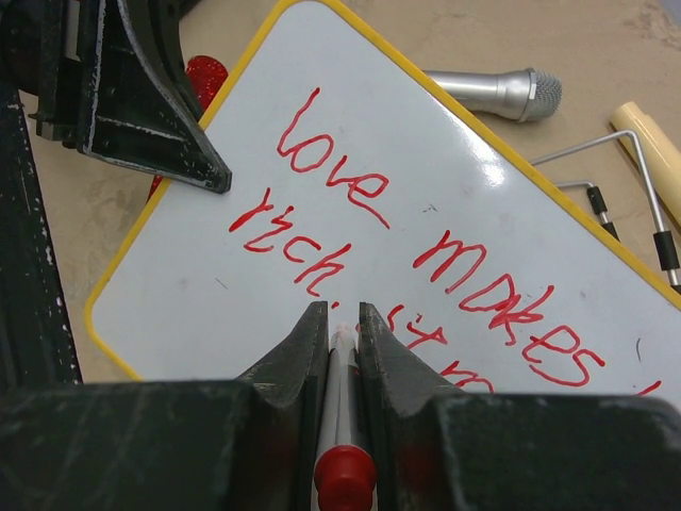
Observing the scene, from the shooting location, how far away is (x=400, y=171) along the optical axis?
0.232m

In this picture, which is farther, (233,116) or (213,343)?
(213,343)

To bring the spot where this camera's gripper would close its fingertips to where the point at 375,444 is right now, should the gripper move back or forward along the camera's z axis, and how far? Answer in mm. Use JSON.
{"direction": "back", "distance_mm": 68}

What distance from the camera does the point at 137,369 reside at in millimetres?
287

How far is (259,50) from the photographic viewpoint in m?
0.234

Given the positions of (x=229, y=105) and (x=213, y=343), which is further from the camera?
(x=213, y=343)

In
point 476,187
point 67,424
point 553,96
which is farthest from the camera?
point 553,96

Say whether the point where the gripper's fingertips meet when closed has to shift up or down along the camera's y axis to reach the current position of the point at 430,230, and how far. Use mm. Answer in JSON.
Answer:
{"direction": "up", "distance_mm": 36}

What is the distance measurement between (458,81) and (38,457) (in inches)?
16.91

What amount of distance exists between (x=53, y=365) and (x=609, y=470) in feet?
1.316

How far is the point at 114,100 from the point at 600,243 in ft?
0.908

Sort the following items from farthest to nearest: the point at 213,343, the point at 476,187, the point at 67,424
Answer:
the point at 213,343
the point at 476,187
the point at 67,424

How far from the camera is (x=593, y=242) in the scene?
8.58 inches

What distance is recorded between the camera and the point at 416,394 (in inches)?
2.99

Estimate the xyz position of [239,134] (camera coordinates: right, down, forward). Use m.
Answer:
(-0.064, -0.075, 0.246)

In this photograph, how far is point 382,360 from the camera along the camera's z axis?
0.096 metres

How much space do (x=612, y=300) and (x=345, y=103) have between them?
0.179 metres

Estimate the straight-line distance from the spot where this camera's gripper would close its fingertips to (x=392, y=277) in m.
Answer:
0.098

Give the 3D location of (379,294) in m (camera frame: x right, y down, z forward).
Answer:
(0.018, 0.019, 0.246)

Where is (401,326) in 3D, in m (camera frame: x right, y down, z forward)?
(0.031, 0.038, 0.247)

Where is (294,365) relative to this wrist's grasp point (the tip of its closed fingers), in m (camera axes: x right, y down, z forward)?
(-0.010, 0.004, -0.059)

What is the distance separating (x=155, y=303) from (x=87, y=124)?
117 mm

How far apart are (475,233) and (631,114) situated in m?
0.300

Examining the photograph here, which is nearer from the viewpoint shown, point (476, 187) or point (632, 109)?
point (476, 187)

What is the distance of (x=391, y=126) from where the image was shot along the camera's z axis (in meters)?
0.229

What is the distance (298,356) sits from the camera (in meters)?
0.096

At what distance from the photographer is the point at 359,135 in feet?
0.764
